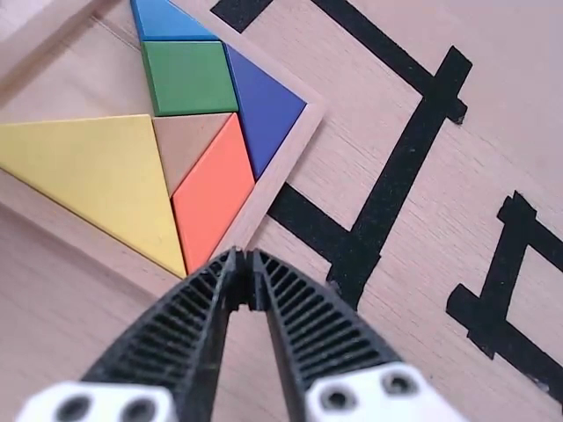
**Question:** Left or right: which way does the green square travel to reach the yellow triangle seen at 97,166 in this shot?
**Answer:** Left.

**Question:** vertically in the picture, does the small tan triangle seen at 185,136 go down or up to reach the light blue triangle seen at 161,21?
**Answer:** Up.

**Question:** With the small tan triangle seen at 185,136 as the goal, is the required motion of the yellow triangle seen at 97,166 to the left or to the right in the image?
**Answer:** Right.

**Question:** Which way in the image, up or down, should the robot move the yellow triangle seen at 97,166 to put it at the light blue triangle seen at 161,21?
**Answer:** Up.

